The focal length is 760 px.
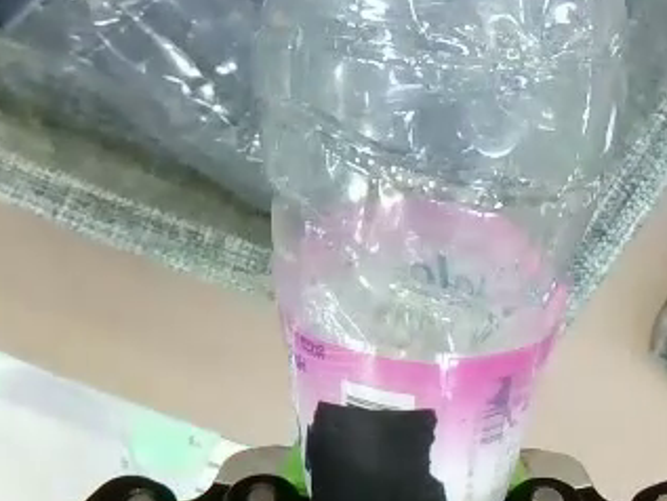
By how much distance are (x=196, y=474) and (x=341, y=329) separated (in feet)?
1.618

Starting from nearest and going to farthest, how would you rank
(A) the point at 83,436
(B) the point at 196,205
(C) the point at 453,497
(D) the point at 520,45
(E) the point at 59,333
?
(D) the point at 520,45 < (C) the point at 453,497 < (B) the point at 196,205 < (E) the point at 59,333 < (A) the point at 83,436

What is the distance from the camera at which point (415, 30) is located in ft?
0.254

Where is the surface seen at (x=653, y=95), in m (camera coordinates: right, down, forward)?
(0.109, -0.052, 0.240)

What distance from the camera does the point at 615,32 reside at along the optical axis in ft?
0.267

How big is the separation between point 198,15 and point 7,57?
7.8cm

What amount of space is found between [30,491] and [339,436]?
412 mm

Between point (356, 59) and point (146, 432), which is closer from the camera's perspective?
point (356, 59)

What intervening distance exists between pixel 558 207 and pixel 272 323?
0.856 feet

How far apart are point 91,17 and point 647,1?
0.211 metres

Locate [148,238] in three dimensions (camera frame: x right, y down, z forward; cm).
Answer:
(-6.1, -0.4, 24.7)

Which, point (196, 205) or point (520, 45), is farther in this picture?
point (196, 205)

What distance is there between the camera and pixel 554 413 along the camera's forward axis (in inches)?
14.57

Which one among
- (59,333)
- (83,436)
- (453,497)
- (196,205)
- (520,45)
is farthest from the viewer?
(83,436)

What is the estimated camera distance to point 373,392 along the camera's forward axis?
3.60 inches

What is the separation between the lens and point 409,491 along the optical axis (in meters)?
0.097

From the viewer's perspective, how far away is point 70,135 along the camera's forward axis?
0.281 m

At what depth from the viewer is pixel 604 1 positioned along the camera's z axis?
8.0 centimetres

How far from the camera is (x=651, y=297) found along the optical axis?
0.342 meters

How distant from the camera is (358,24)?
0.079 m

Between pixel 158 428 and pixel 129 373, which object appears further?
pixel 158 428

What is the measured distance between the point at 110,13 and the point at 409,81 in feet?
0.734

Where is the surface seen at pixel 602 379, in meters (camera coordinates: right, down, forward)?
(0.134, 0.066, 0.362)
